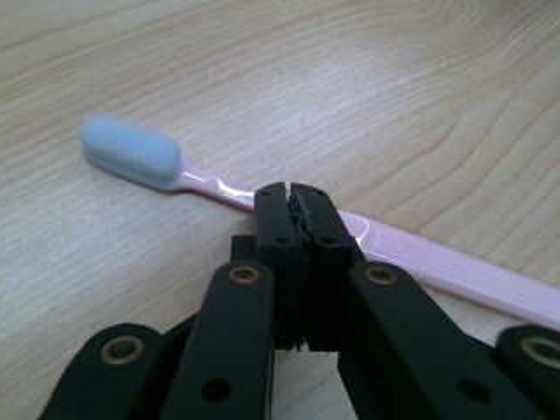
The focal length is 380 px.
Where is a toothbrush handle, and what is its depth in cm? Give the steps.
Pixel: (445, 268)
Edge pixels: (474, 300), (487, 264)
Size in the image = sqrt((487 - 474)^2 + (300 - 264)^2) = 38 px
Actual size ≈ 1.2 cm
Distance = focal length * actual size / size in the image = 380 * 1.2 / 38 = 12.0 cm
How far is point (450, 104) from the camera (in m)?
0.129
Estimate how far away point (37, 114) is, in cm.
10.7
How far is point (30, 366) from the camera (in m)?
0.095
